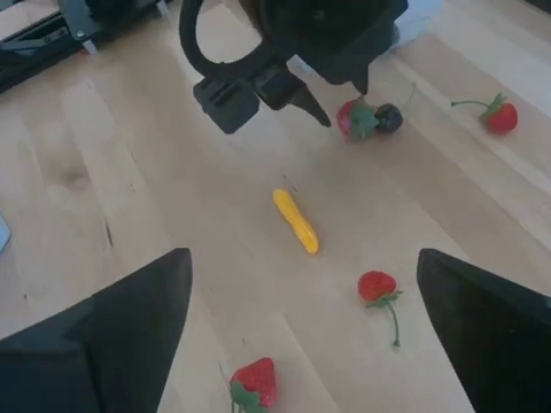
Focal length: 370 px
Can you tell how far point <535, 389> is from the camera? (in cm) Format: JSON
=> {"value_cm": 6.6}
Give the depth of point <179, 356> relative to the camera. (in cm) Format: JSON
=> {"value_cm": 28.4}
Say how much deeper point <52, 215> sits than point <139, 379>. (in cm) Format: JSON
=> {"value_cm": 30.0}
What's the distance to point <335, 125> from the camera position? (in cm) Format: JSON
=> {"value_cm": 35.4}
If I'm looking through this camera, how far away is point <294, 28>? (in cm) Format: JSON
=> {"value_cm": 21.7}
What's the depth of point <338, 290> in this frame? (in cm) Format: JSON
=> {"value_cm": 28.3}
